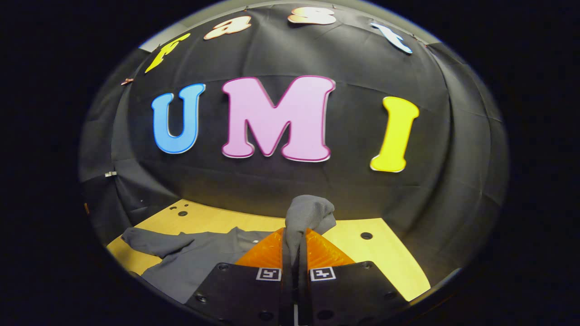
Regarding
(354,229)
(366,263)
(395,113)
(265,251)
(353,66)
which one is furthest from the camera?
(354,229)

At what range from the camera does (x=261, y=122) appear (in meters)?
0.42

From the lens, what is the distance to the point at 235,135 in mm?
440

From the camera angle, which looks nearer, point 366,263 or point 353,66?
point 366,263

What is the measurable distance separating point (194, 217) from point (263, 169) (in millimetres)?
442

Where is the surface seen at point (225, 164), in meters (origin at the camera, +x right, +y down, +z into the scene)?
(-0.236, -0.011, 0.490)

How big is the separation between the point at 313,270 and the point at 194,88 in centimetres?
59.9

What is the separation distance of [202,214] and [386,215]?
0.89 m

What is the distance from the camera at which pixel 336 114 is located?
1.318 feet

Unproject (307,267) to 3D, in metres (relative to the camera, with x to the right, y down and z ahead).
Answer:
(0.010, 0.069, 0.067)

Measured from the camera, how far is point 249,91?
1.263ft

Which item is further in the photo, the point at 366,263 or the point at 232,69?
the point at 232,69

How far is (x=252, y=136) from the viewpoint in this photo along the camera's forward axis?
1.456 ft

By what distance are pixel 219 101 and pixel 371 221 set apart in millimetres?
831

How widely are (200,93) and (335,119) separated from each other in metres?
0.47

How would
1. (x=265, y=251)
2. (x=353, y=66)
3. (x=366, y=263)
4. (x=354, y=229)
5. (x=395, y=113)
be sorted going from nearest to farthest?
(x=366, y=263) < (x=265, y=251) < (x=353, y=66) < (x=395, y=113) < (x=354, y=229)

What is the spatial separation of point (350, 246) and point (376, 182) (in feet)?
0.94

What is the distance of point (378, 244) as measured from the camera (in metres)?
0.40

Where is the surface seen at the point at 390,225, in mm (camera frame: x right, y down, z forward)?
(512, 343, 557)

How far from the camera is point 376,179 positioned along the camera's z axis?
0.48 metres

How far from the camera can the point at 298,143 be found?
0.44 meters

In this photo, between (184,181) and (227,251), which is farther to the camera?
(184,181)

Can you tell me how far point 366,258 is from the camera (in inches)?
13.38
